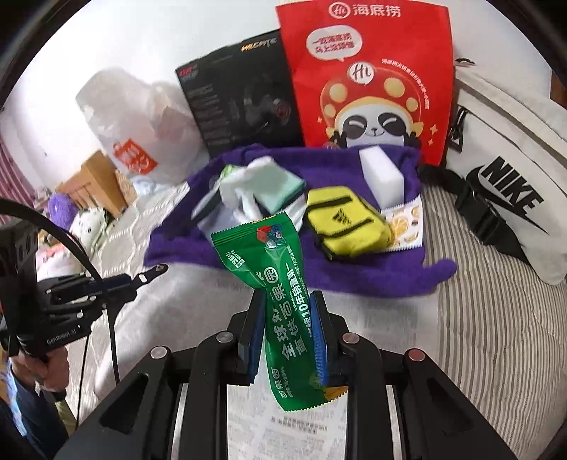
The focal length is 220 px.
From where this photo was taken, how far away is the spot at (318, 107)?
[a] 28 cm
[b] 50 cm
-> a
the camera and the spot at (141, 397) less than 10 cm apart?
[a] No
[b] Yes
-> b
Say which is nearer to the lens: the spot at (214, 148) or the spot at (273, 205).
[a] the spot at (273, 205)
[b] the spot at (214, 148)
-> a
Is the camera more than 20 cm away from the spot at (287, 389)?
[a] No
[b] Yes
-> a
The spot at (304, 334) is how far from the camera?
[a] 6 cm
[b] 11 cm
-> b
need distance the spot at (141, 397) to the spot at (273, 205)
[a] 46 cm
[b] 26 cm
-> b
